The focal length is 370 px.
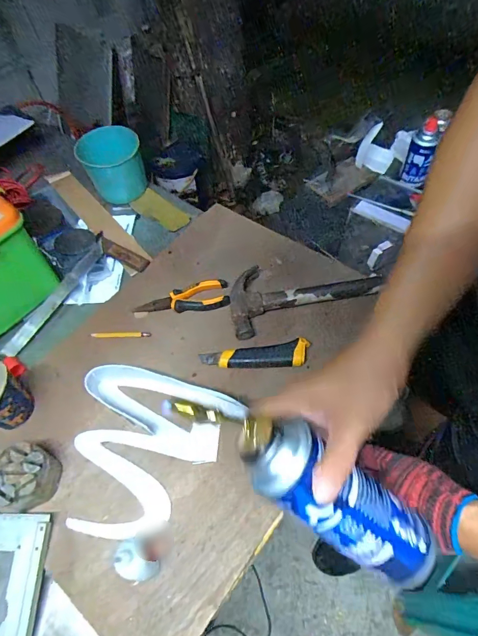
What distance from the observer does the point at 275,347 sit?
55.8 cm

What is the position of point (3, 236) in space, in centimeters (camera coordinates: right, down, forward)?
(-32.9, -11.4, 52.3)

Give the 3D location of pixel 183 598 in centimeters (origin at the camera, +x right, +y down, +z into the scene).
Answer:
(-6.2, 31.4, 41.9)

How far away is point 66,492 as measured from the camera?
48.8cm

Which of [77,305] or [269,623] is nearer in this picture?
[77,305]

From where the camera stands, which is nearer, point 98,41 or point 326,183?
point 326,183

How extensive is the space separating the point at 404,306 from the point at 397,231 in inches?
16.21

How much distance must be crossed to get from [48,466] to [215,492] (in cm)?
21.2

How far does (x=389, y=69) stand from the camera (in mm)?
821

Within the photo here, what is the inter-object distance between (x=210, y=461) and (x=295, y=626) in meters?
0.832

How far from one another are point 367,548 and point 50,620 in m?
0.381

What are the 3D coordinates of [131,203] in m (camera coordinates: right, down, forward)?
(-0.228, -0.242, 0.793)

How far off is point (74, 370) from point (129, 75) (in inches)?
51.08

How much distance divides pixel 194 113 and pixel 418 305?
1.429 meters

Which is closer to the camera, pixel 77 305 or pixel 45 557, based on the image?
pixel 45 557

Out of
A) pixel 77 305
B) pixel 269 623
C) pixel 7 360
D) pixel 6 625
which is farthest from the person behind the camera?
pixel 269 623

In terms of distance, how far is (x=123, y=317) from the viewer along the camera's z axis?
624 mm

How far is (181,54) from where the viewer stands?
1.169 meters

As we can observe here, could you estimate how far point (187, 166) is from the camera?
1.487 metres

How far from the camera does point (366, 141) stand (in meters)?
0.990

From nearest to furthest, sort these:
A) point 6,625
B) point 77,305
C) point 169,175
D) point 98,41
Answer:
point 6,625 → point 77,305 → point 98,41 → point 169,175

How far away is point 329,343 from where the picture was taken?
0.572 metres

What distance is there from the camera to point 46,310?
65.0 cm
